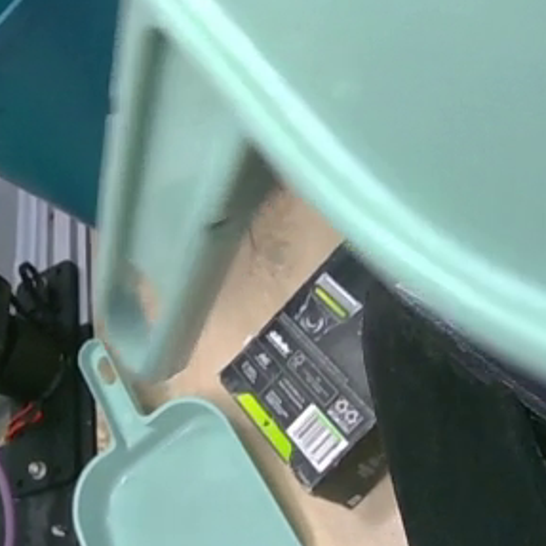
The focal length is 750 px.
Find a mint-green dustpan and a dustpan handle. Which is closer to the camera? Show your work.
Mint-green dustpan: at (181, 526), depth ≈ 50.1 cm
Dustpan handle: at (109, 392), depth ≈ 56.3 cm
Compare the depths: 50.1 < 56.3
Closer: mint-green dustpan
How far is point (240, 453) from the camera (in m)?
0.498
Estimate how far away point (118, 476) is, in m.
0.543
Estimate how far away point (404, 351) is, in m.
0.117
